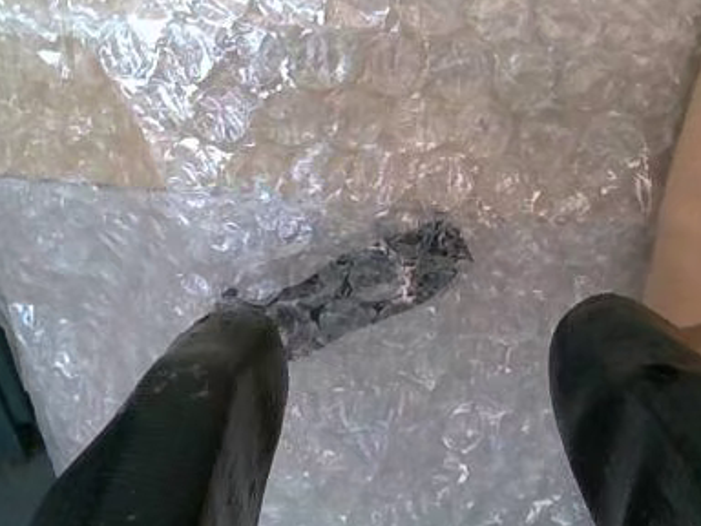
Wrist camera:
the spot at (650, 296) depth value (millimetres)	146
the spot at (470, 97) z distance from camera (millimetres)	137
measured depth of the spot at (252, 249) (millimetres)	151
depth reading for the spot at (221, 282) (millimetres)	155
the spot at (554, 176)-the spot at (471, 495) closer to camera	spot at (554, 176)
